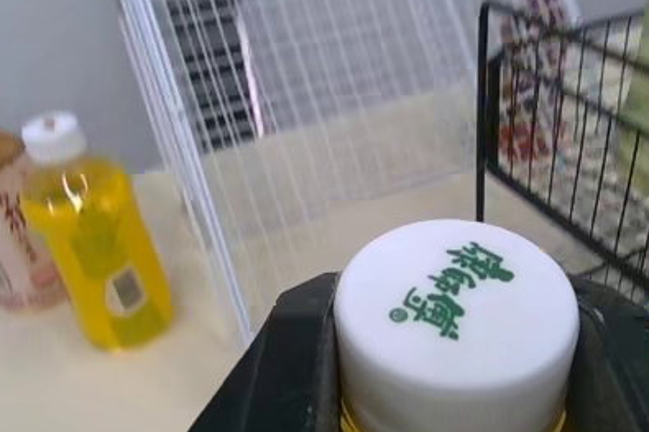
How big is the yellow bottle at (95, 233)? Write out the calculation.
Physical size ≈ 15.6 cm
Edge pixels: (38, 119), (148, 339)
Apparent size = sqrt((148 - 38)^2 + (339 - 119)^2) = 246 px
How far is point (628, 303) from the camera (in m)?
0.081
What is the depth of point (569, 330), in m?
0.077
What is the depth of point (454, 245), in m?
0.089
